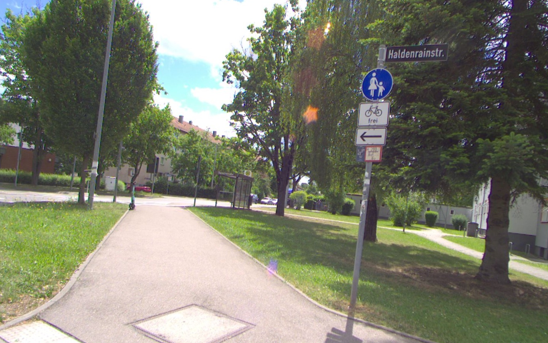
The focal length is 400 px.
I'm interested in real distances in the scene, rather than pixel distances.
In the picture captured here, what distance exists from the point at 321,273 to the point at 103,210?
34.6 feet

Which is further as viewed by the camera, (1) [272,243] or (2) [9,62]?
(2) [9,62]

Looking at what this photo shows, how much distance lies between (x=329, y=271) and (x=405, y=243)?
13.8 m

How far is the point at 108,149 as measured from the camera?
1650 centimetres

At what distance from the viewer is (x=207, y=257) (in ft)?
24.2

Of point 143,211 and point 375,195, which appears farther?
point 375,195

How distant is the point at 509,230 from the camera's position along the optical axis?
346 inches

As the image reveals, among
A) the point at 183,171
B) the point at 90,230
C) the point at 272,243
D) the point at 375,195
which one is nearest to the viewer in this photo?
the point at 90,230

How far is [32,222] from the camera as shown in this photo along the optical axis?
8.31 m

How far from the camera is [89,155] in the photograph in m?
16.2

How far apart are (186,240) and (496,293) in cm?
693

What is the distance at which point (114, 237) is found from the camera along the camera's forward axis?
8.60 metres

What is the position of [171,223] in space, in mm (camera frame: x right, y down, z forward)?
(-3426, 1678, 13237)

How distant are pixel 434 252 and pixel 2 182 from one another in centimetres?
3899

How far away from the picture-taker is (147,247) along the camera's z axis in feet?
25.9

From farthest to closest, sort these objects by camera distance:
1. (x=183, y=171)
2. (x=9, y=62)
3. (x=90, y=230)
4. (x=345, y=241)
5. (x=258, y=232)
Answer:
1. (x=183, y=171)
2. (x=9, y=62)
3. (x=345, y=241)
4. (x=258, y=232)
5. (x=90, y=230)

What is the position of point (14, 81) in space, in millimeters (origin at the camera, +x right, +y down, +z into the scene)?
(-21422, -7081, 33477)

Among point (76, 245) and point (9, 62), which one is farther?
point (9, 62)

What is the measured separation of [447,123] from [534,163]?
1565 millimetres

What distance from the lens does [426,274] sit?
375 inches

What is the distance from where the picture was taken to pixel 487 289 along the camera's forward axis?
8275 mm

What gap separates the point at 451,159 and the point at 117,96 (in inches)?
511

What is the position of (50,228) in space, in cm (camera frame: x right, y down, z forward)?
(-467, 115, 826)
